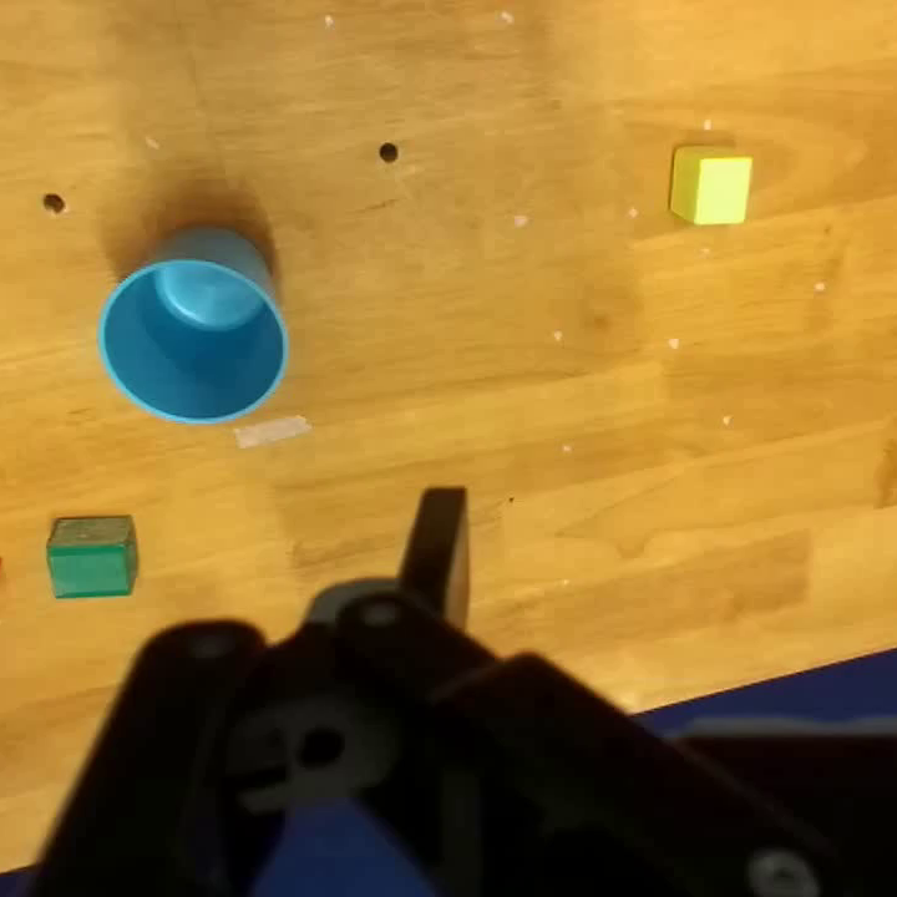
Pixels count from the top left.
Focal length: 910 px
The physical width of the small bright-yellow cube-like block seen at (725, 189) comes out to 4.2 cm.
